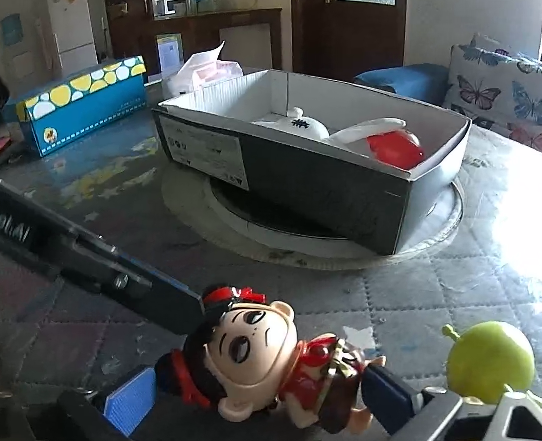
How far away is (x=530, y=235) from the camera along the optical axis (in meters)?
0.291

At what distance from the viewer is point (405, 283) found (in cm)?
24.3

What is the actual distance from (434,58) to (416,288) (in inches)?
78.48

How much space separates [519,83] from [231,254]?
1.561 m

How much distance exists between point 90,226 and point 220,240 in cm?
13.0

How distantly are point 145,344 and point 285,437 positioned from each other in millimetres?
102

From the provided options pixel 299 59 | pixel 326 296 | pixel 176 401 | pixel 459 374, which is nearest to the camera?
pixel 459 374

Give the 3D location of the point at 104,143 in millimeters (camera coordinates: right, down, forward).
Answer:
(-235, -117, 487)

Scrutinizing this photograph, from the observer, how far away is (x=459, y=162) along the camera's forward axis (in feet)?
1.104

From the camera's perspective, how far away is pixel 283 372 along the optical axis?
0.142 metres

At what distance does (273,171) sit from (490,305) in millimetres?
196

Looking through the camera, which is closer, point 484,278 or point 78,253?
point 78,253

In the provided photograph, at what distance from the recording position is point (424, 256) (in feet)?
0.876

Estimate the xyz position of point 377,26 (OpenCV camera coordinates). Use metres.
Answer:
(0.684, -1.282, 2.093)

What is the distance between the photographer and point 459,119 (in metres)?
0.347

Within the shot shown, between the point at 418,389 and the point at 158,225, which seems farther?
the point at 158,225

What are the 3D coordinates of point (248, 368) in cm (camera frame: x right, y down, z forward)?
(-0.9, 5.8, 13.9)

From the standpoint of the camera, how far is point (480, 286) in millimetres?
239

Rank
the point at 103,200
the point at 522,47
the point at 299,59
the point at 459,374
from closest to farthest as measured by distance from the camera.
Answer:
the point at 459,374 < the point at 103,200 < the point at 522,47 < the point at 299,59

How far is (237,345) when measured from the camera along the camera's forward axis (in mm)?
142

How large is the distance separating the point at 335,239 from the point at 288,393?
6.51 inches

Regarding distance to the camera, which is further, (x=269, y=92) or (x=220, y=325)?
(x=269, y=92)

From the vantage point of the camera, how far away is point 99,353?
19.8 cm
